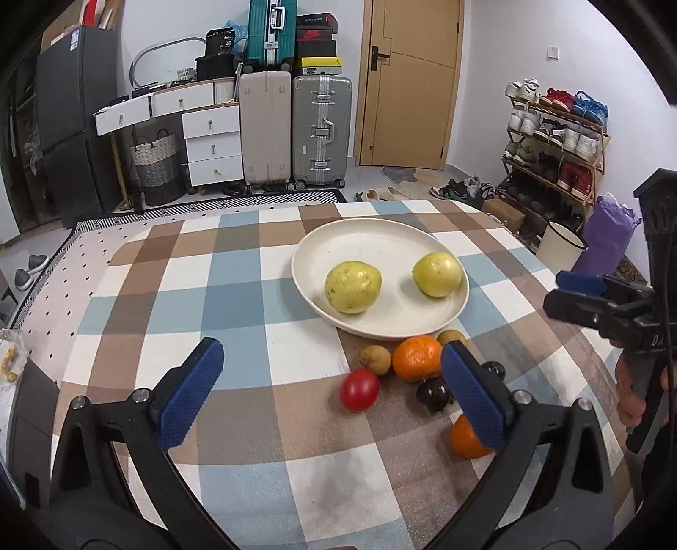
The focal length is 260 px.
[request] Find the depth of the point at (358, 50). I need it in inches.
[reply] Around 57.3 in.
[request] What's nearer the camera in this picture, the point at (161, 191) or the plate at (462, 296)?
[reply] The closer one is the plate at (462, 296).
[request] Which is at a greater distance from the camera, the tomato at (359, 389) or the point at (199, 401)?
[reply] Looks like the tomato at (359, 389).
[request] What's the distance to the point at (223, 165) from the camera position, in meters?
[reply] 1.400 m from the camera.
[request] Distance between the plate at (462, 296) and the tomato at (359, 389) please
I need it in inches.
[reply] Estimated: 6.1 in.
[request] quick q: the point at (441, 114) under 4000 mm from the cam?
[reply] Yes
